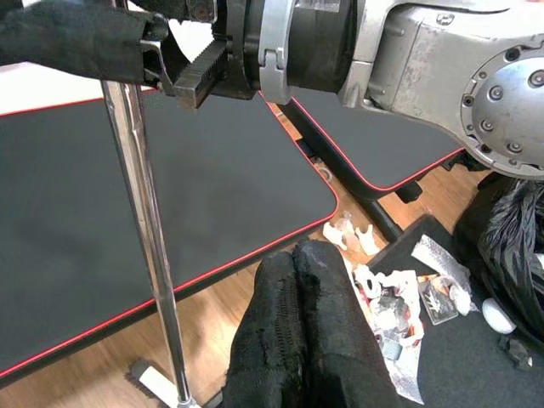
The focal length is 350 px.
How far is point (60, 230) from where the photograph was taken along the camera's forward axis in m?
0.315

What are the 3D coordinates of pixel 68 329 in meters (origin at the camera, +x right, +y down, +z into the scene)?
(-0.171, 0.102, 0.275)

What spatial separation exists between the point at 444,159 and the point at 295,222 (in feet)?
1.057

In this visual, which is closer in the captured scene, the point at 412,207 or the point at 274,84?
the point at 274,84

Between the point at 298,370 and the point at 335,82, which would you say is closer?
the point at 298,370

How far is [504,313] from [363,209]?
0.447 m

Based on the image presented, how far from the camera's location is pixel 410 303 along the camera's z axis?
0.828 metres

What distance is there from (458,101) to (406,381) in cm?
76.6

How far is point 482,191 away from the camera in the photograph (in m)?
1.080

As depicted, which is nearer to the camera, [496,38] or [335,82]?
[496,38]

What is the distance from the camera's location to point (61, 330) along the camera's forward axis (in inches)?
10.77

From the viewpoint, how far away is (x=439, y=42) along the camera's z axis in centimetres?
13.2

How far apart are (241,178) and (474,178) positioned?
1.075 metres

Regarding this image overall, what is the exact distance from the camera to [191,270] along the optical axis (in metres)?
0.330

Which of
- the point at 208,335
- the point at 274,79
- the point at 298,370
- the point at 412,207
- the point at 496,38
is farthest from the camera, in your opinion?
the point at 412,207

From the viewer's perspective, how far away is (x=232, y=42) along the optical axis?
143 millimetres

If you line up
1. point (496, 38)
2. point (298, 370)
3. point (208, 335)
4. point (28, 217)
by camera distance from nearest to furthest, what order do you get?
1. point (298, 370)
2. point (496, 38)
3. point (28, 217)
4. point (208, 335)

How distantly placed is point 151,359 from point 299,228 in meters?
0.439

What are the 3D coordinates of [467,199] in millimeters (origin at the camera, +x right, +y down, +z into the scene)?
(629, -17, 1120)

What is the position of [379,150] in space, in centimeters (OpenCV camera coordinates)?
(15.8, -8.3, 52.7)

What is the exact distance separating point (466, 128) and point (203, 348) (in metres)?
0.656

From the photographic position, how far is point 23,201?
12.56 inches

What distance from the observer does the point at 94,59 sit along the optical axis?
0.129 m
